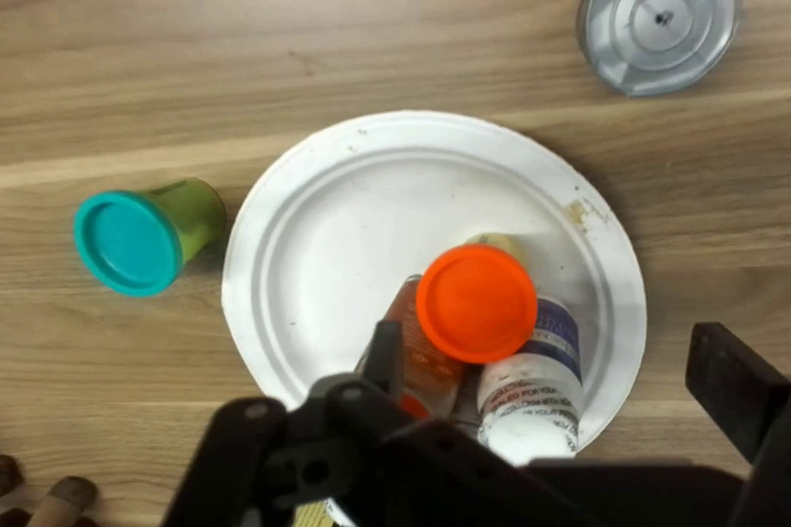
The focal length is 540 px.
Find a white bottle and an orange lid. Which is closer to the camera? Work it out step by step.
White bottle: at (532, 403), depth ≈ 20.4 cm
Orange lid: at (477, 304), depth ≈ 22.4 cm
Comparison: 20.4 < 22.4
Closer to the camera: white bottle
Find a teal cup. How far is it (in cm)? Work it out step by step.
Position in the image: (130, 244)
Opposite edges: (144, 191), (160, 292)
Size in the image = √((160 − 144)² + (292 − 191)²) = 102 px
True size ≈ 4.7 cm
Depth = focal length × true size ÷ size in the image = 540 × 4.7 ÷ 102 = 24.9 cm
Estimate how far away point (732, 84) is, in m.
0.223
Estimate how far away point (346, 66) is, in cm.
24.9
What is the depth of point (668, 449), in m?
0.303
